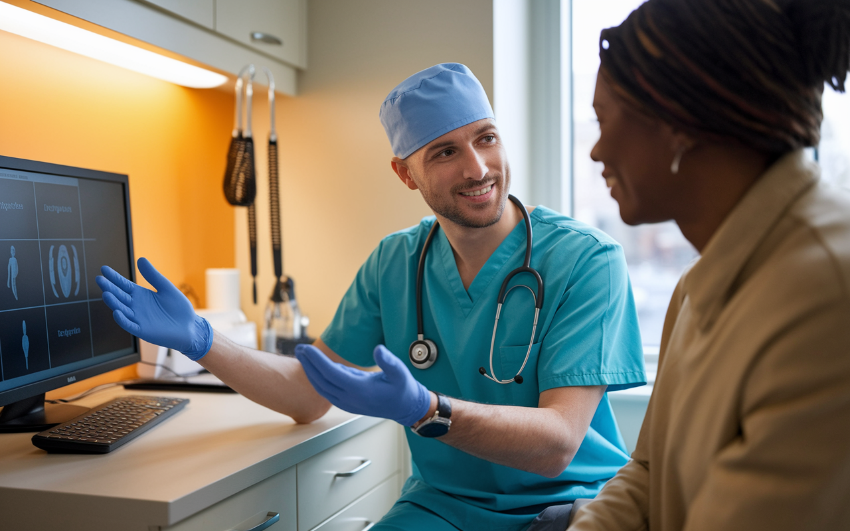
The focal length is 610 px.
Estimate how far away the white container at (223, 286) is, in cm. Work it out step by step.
Endpoints: (223, 268), (223, 310)
Real size ~ 13.0 cm
Apparent size = 310 - 268 = 42 px
Depth = focal length * real size / apparent size = 610 * 13.0 / 42 = 188.8 cm
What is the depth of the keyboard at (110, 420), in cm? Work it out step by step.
Endpoints: (32, 442), (188, 400)
Real size ~ 30.7 cm
Apparent size = sqrt((188 - 32)**2 + (442 - 400)**2) = 162 px
Depth = focal length * real size / apparent size = 610 * 30.7 / 162 = 115.6 cm
